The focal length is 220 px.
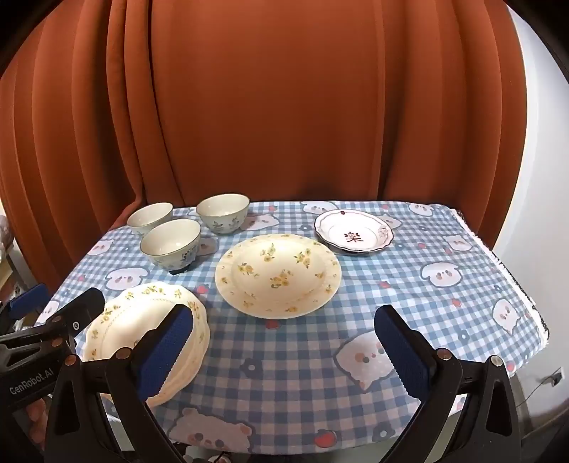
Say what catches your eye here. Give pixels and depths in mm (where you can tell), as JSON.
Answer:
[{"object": "table", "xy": [444, 285], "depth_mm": 346}, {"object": "white wall", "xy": [533, 142]}]

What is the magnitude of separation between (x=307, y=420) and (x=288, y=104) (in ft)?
2.025

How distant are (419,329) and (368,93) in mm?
542

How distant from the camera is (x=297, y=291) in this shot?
0.347 m

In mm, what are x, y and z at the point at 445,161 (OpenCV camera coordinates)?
(538, -272, 538)

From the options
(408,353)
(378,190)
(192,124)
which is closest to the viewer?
(408,353)

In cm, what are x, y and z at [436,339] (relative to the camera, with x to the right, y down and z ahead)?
(23.7, 14.8, 25.4)

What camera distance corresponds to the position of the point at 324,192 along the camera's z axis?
63.1cm

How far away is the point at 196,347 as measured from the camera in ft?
0.794

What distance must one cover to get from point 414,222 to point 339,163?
276 mm

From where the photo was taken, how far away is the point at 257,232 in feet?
1.686

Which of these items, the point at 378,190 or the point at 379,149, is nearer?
the point at 379,149

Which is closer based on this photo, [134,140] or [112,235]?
[134,140]

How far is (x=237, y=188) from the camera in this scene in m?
0.620

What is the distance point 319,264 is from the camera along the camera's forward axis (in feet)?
1.233

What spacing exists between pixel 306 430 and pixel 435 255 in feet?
1.478

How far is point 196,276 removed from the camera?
1.276 feet

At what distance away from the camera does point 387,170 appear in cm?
59.8
